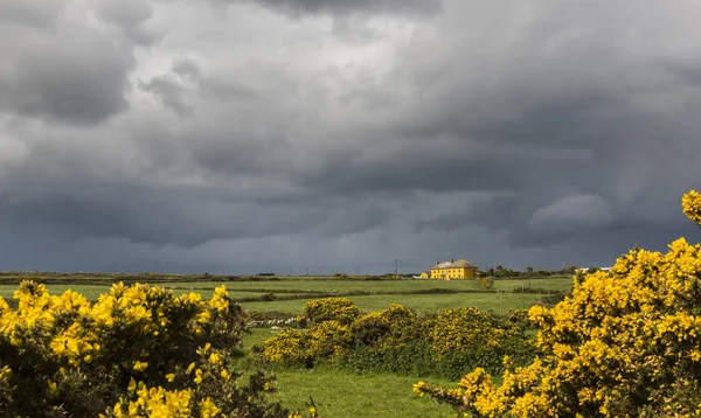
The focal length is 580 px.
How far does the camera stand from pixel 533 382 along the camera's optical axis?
9.73m

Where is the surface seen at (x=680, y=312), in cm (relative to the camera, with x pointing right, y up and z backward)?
(459, -144, -803)

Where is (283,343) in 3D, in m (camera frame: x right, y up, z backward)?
(-3.08, -6.19, -26.52)

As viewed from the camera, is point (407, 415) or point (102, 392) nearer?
point (102, 392)

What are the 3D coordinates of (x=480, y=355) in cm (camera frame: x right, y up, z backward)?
(522, -587, -2314)

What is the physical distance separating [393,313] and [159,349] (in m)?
21.8

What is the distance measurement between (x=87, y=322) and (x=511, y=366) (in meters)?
7.77

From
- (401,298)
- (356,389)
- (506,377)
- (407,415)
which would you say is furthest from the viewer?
(401,298)

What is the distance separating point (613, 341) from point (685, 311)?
1.17m

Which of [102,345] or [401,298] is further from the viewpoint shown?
[401,298]

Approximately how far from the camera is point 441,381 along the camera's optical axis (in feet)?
73.3

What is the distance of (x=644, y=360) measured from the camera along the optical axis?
8.08 meters

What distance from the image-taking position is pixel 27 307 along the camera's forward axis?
631 centimetres

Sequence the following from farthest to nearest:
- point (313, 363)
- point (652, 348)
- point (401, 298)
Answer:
point (401, 298) > point (313, 363) > point (652, 348)

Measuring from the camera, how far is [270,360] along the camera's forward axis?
25375mm

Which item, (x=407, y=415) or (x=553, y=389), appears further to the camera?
(x=407, y=415)

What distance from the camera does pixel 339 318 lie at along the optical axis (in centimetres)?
2872

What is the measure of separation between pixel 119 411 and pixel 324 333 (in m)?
22.6

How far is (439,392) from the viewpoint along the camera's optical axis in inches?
417

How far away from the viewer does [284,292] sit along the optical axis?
247 ft

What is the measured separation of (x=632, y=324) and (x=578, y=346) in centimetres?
102

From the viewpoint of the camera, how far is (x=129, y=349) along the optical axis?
17.7 feet

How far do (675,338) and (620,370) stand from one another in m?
0.91
